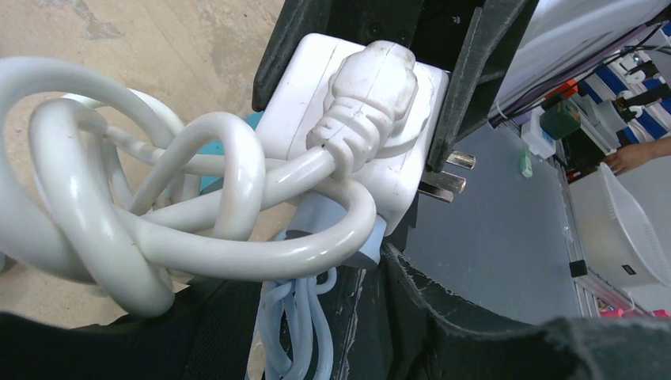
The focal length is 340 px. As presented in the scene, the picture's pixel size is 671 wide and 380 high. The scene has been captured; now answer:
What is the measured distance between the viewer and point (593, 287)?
0.638 m

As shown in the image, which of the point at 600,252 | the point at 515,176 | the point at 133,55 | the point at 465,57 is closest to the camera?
the point at 465,57

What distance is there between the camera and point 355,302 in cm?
32.1

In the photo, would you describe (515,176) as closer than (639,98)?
Yes

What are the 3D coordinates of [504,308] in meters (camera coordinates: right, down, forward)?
(0.221, 0.156, 0.456)

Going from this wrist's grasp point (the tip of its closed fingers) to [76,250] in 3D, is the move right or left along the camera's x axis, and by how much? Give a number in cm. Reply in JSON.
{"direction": "left", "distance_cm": 5.0}

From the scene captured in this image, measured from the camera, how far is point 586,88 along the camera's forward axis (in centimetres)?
126.1

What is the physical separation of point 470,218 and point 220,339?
46.7 cm

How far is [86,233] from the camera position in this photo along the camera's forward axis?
72 mm

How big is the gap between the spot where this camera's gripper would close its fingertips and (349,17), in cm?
11.2

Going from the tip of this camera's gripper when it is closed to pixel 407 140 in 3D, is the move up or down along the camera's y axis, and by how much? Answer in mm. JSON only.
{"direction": "up", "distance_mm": 39}

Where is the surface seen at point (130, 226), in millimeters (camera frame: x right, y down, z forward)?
(-49, 8, 78)

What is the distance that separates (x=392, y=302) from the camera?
96mm

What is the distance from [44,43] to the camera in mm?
259

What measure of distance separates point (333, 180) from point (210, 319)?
0.146ft

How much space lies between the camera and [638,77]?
114.3 cm

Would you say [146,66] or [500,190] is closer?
[146,66]

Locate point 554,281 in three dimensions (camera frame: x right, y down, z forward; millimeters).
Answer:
(364, 151, 574)

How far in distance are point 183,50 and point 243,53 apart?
2.67 inches

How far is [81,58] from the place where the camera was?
27.1 centimetres

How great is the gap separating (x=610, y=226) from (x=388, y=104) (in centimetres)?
107.6

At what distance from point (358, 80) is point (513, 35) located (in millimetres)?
98

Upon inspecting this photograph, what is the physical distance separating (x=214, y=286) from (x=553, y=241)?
2.292 ft

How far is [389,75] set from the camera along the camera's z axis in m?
0.084

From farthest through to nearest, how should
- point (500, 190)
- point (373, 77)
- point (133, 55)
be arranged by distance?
point (500, 190) → point (133, 55) → point (373, 77)

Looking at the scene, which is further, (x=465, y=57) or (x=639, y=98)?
(x=639, y=98)

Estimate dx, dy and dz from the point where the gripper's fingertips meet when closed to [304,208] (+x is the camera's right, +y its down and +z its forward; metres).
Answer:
(-0.003, -0.019, -0.044)
